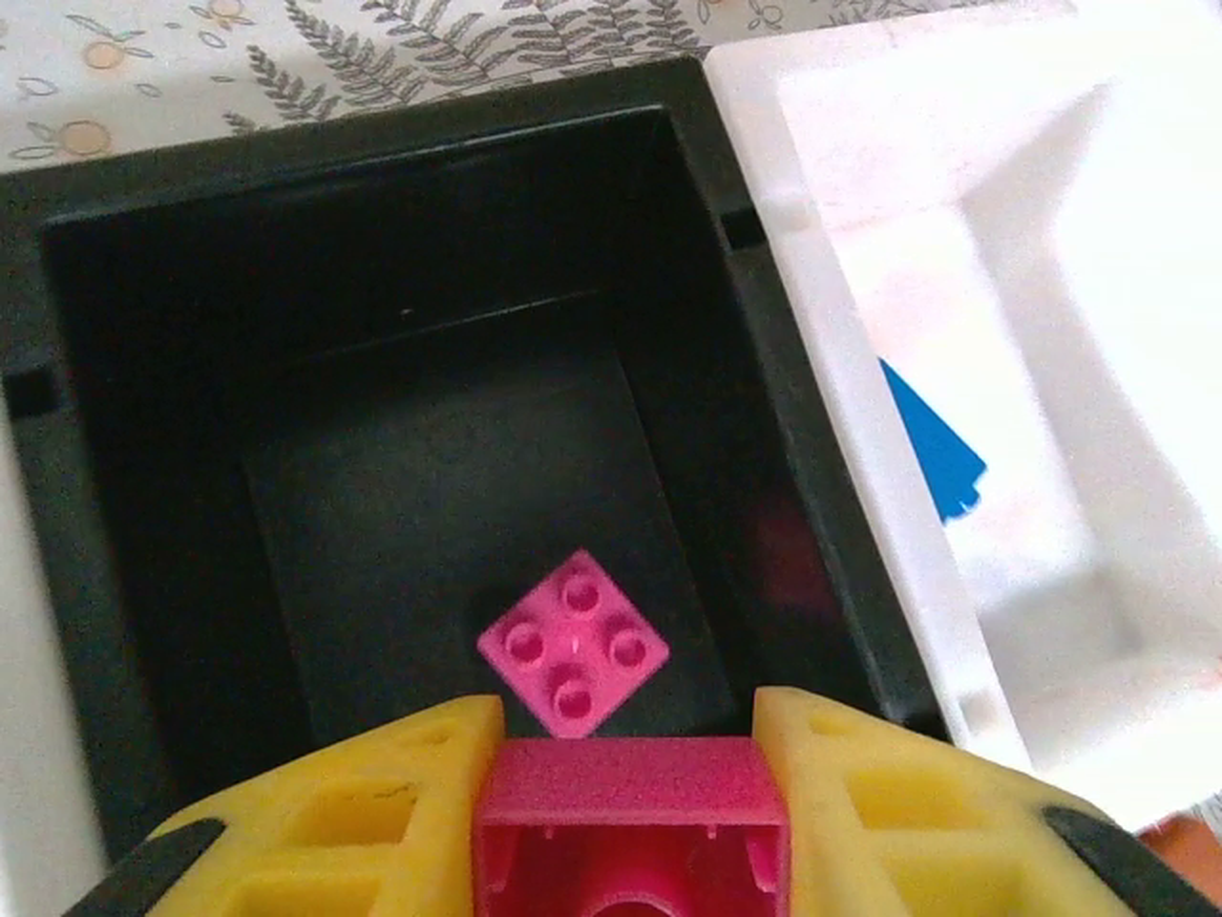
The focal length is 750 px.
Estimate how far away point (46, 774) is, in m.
0.097
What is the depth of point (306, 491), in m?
0.179
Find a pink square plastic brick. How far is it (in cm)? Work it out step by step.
Location: (575, 648)
Edge pixels: (519, 697), (629, 602)
Size in the image = √((629 − 519)² + (697 − 602)²) = 145 px
Physical size ≈ 3.2 cm
Depth = focal length × physical size / size in the image = 750 × 3.2 / 145 = 16.6 cm
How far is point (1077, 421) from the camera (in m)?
0.214
